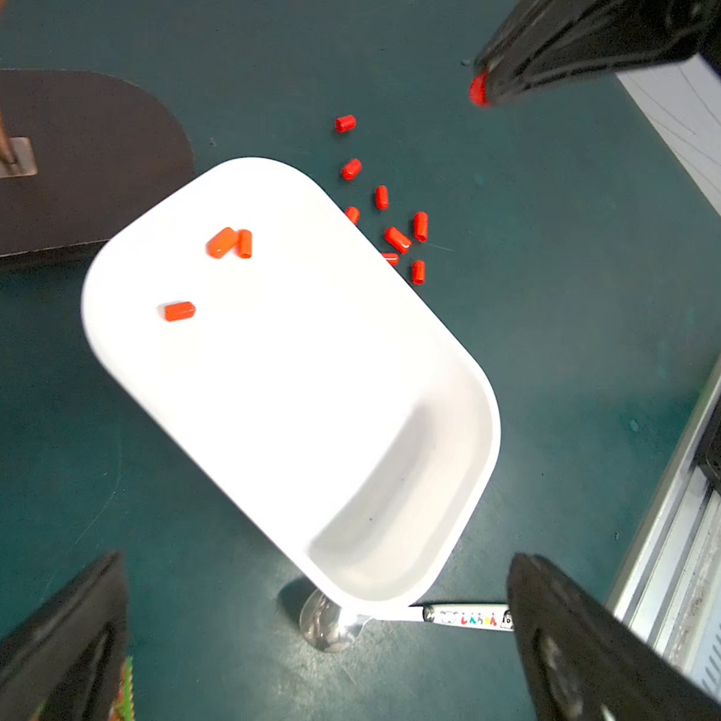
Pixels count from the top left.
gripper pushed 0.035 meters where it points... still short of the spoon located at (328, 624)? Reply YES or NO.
YES

